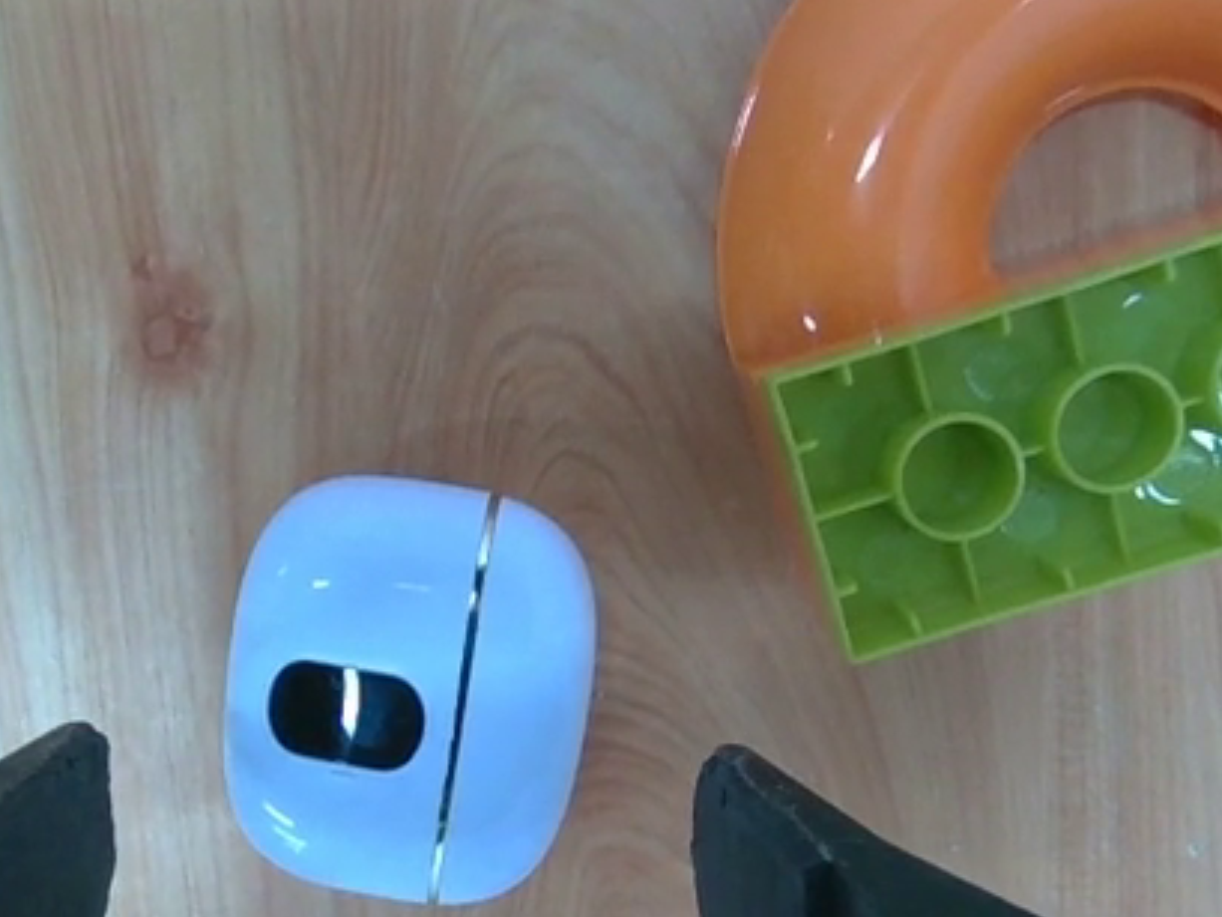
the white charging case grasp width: 4 centimetres
